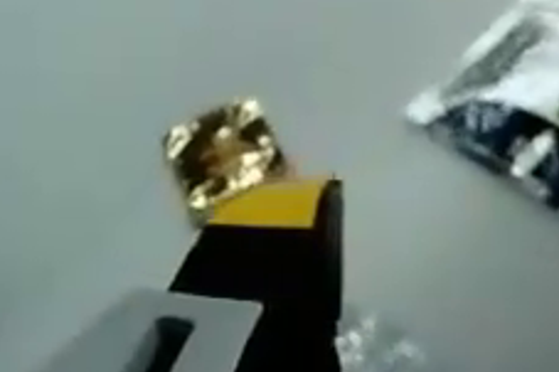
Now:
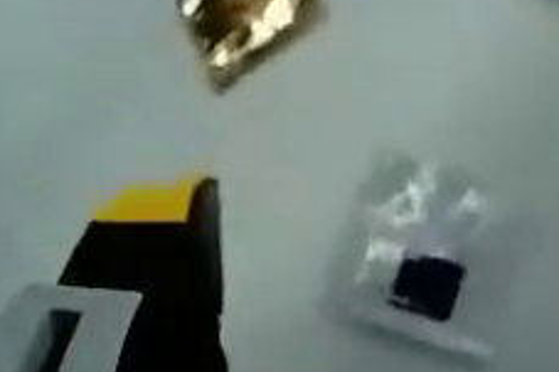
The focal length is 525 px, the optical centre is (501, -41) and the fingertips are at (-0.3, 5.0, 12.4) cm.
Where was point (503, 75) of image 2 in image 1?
[440, 247]
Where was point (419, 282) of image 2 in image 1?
out of view
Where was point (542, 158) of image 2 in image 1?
[468, 320]
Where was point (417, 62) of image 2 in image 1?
[367, 229]
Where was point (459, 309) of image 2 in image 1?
out of view
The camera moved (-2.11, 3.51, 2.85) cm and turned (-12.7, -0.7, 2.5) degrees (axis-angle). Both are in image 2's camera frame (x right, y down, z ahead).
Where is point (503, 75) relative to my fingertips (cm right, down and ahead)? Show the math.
Match in image 1: (440, 247)
Lens distortion: too large to triangulate
Estimated depth ~ 20.1 cm
Right of the camera = (x - centre x) * depth / focal length = (503 - 501) * 20.1 / 525 = 0.1 cm
Down from the camera = (y - centre y) * depth / focal length = (75 - (-41)) * 20.1 / 525 = 4.4 cm
From the fingertips = (right, down, depth) - fingertips = (0.1, 4.4, 20.1) - (-0.3, 5.0, 12.4) = (0.4, -0.6, 7.7) cm
Would the fingertips close on that exact spot? no
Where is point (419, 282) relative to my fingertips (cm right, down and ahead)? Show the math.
Match in image 1: out of view, so can't triangulate
Estimated depth ~ 15.3 cm
Right of the camera ~ -2.8 cm
Down from the camera ~ 11.0 cm
From the fingertips = (right, down, depth) - fingertips = (-2.8, 11.0, 15.3) - (-0.3, 5.0, 12.4) = (-2.5, 6.0, 2.9) cm
Would the fingertips close on that exact spot? no
